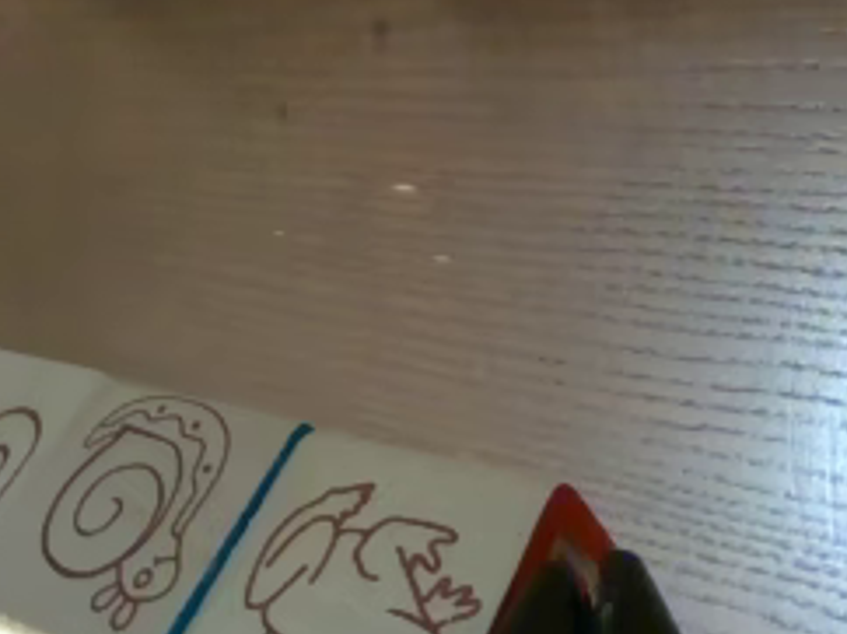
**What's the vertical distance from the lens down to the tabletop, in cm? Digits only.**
18.6

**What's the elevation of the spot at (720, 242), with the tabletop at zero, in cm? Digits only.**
0.0

